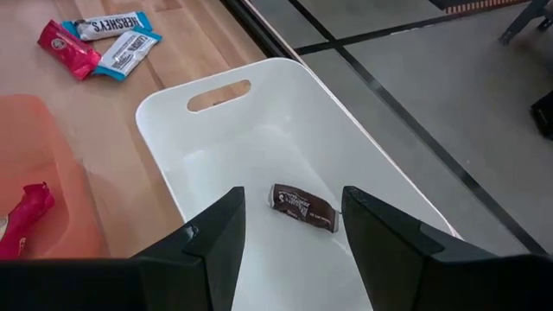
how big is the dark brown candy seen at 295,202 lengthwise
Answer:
approx. 60 millimetres
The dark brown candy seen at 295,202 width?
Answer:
approx. 23 millimetres
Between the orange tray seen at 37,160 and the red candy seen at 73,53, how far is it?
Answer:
approx. 128 millimetres
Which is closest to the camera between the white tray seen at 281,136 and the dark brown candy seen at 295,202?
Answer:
the dark brown candy
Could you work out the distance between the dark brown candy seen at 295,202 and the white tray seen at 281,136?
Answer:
approx. 82 millimetres
